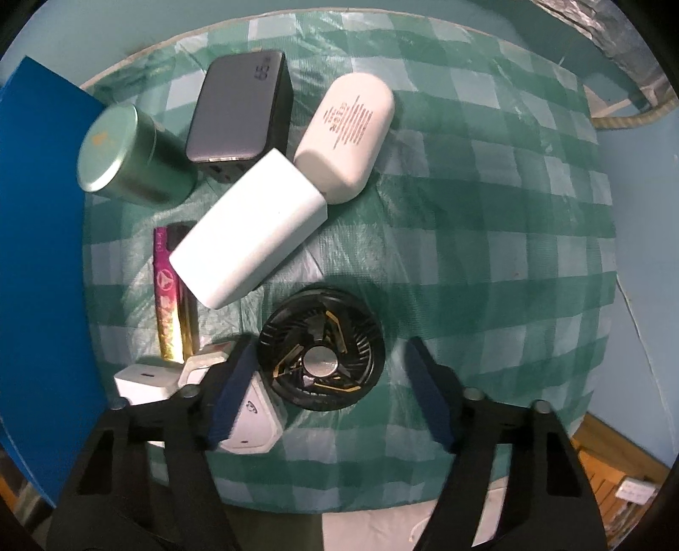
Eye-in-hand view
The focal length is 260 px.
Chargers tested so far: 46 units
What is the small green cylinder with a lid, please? A metallic green tin.
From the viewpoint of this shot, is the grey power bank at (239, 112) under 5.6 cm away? nope
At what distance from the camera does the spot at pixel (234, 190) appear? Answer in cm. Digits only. 8.5
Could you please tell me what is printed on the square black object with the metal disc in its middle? That object is round, not square.
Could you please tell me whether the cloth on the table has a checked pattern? Yes, it does.
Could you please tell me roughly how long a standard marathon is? About 42.2 kilometres.
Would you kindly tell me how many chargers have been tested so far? So far, 46 units have been tested.
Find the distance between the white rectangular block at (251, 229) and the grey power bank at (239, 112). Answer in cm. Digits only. 5.7
